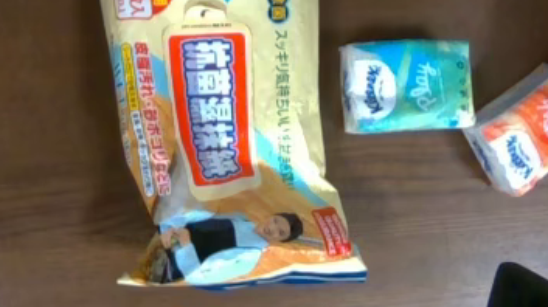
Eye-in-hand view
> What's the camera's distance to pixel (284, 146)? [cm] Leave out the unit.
28.7
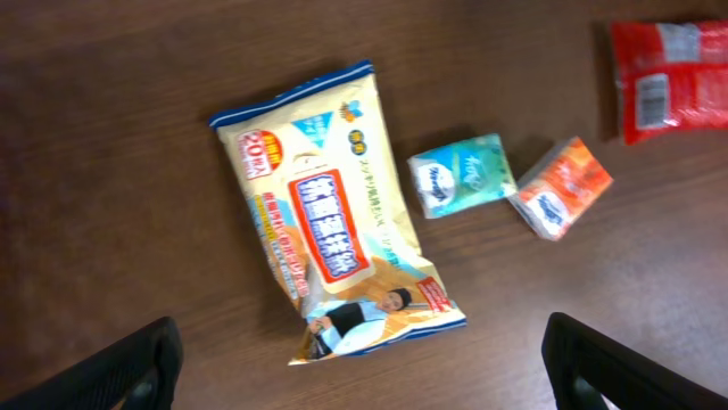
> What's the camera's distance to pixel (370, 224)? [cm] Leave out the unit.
28.6
